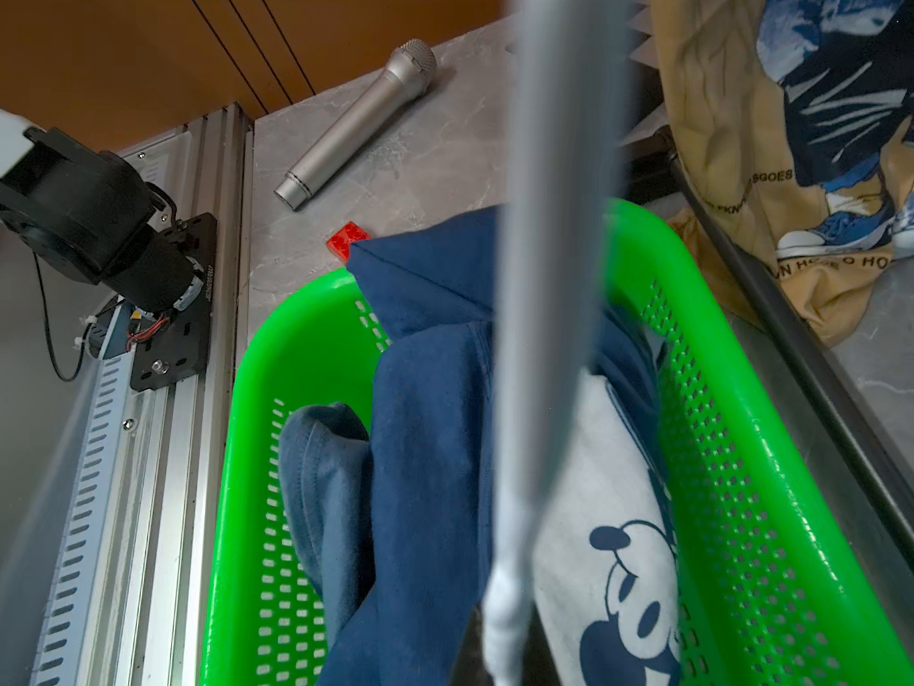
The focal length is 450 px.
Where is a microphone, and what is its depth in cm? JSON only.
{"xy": [364, 119], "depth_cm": 48.6}
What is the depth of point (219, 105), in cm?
61.7
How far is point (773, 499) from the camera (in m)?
0.182
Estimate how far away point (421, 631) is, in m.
0.176
